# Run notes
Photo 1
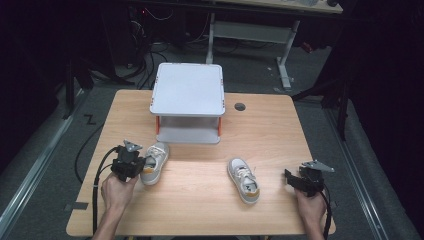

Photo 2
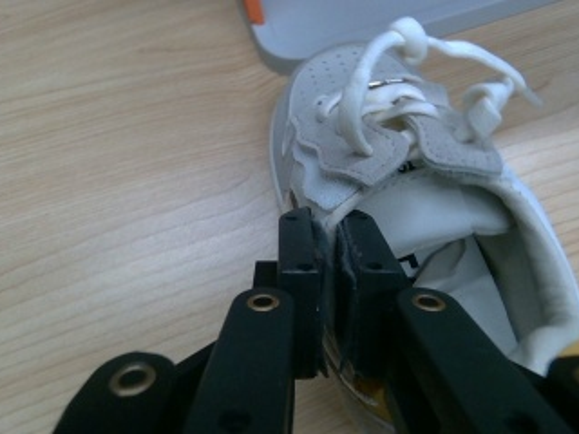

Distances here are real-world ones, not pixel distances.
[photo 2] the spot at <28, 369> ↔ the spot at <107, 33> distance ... 178 millimetres.
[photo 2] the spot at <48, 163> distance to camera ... 189 millimetres.
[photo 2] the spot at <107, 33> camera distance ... 220 millimetres.
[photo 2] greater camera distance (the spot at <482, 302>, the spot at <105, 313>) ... The spot at <105, 313>.
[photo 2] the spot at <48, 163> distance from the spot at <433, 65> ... 199 millimetres.
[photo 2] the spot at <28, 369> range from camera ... 154 millimetres.
